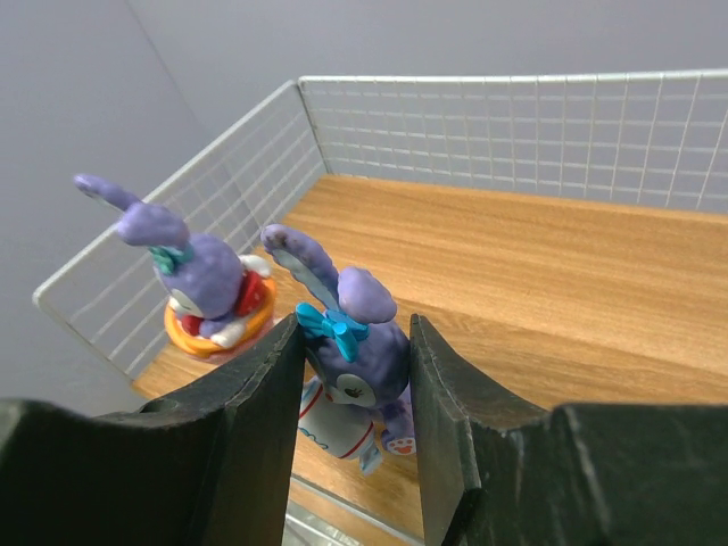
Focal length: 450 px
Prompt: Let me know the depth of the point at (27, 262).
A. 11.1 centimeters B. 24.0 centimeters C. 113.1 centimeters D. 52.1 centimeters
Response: D. 52.1 centimeters

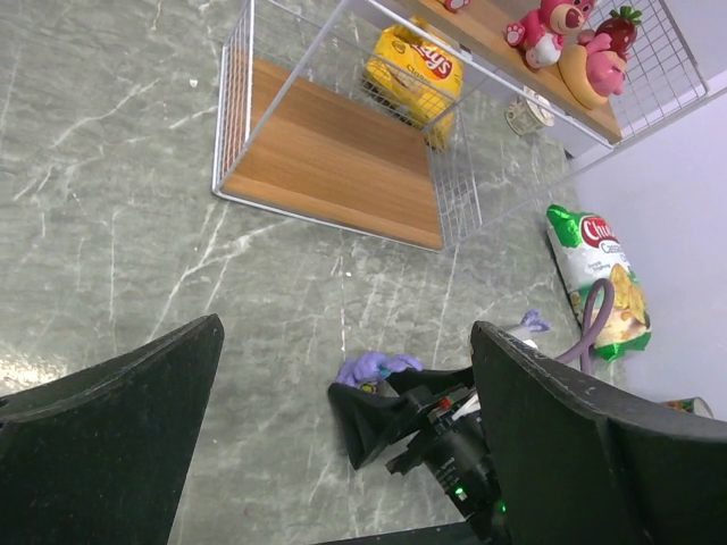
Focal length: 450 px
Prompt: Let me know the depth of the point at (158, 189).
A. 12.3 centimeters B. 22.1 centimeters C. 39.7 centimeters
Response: C. 39.7 centimeters

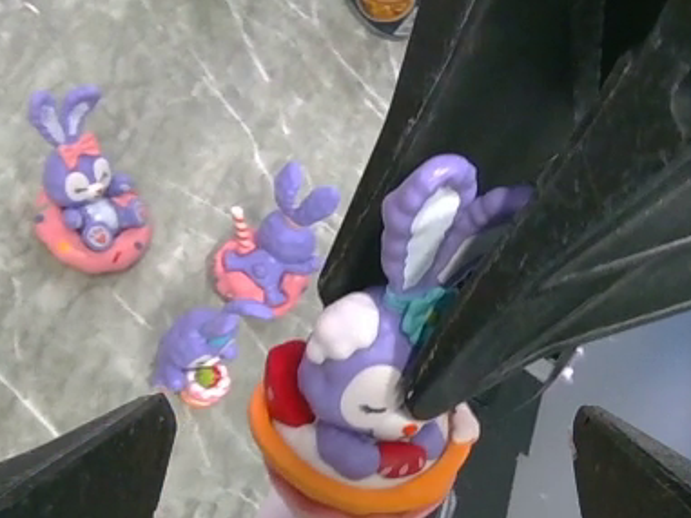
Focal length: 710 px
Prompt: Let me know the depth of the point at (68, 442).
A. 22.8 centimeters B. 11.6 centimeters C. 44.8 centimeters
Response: B. 11.6 centimeters

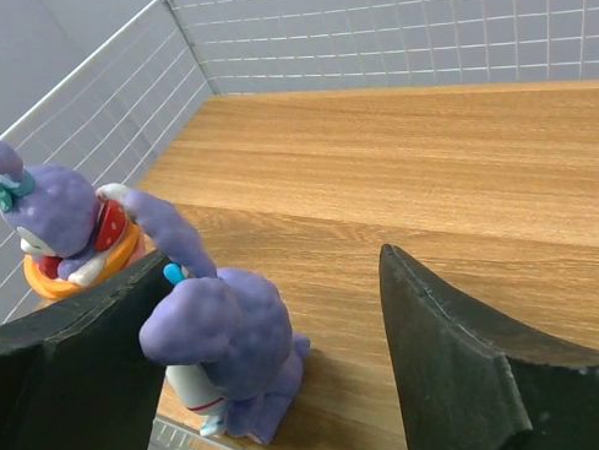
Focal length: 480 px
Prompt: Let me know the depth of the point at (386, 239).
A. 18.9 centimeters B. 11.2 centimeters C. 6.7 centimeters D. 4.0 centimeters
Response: A. 18.9 centimeters

